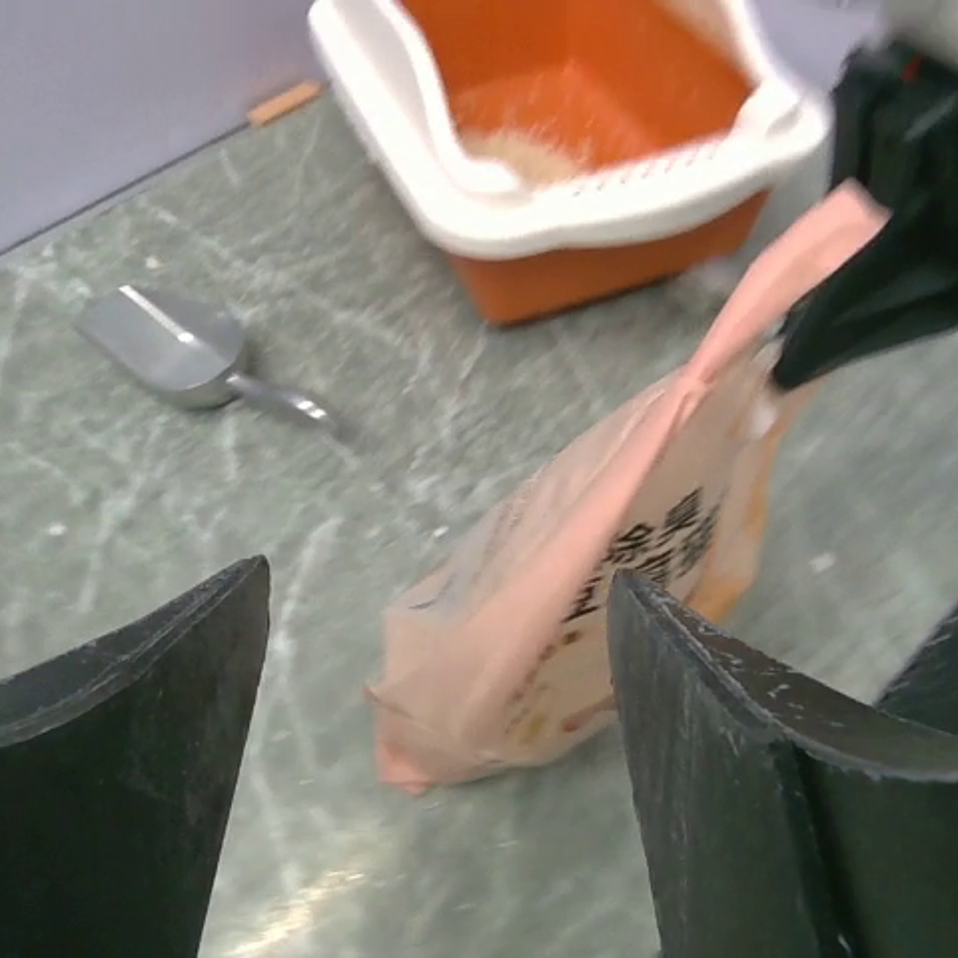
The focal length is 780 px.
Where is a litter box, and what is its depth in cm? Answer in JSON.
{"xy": [585, 148], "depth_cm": 69.3}
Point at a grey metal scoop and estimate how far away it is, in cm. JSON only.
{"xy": [178, 344], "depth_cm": 59.2}
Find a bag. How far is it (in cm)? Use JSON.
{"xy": [497, 669], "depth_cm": 27.7}
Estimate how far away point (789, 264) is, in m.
0.208
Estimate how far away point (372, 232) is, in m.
0.663
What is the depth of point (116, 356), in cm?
59.6
